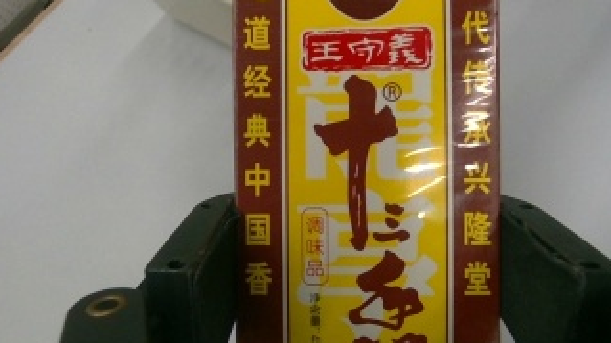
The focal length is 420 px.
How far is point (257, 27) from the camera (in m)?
0.083
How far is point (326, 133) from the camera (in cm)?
8.2
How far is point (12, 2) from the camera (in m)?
1.459
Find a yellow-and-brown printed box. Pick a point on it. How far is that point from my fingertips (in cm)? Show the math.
Where the fingertips would meet: pixel (355, 226), depth ~ 11.4 cm
Yellow-and-brown printed box: pixel (368, 140), depth ~ 8.2 cm
Ahead = object depth - fingertip depth = 8.2 - 11.4 = -3.2 cm
Right of the fingertips ~ 0.0 cm
Down from the fingertips ~ -1.9 cm
Distance = sqrt(ahead**2 + right**2 + down**2) = sqrt((-3.2)**2 + 0.0**2 + (-1.9)**2) = 3.7 cm
